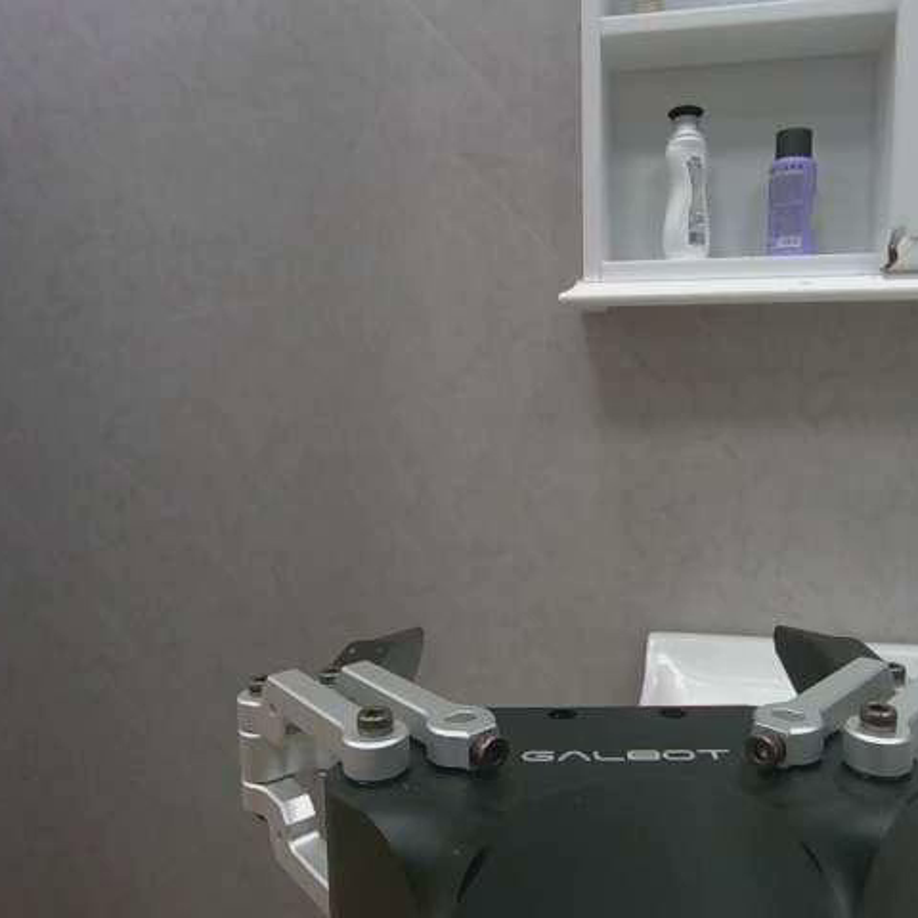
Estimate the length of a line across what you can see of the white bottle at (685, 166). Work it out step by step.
Physical size ≈ 14.2 cm
Endpoints: (685, 106), (685, 257)
Size in pixels = 257 − 106 = 151 px
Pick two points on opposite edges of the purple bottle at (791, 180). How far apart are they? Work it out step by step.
Physical size ≈ 11.3 cm
Endpoints: (791, 129), (791, 253)
Size in pixels = 253 − 129 = 124 px
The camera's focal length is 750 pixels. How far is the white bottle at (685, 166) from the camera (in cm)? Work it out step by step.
Distance = focal length × physical size ÷ size in pixels = 750 × 14.2 ÷ 151 = 70.5 cm
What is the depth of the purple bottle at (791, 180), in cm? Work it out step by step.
Distance = focal length × physical size ÷ size in pixels = 750 × 11.3 ÷ 124 = 68.3 cm
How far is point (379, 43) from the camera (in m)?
0.807
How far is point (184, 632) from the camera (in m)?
0.954
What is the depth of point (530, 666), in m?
0.885
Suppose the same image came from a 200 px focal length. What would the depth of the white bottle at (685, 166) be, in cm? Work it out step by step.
Distance = focal length × physical size ÷ size in pixels = 200 × 14.2 ÷ 151 = 18.8 cm
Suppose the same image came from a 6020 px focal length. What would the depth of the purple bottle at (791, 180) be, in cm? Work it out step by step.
Distance = focal length × physical size ÷ size in pixels = 6020 × 11.3 ÷ 124 = 548.6 cm
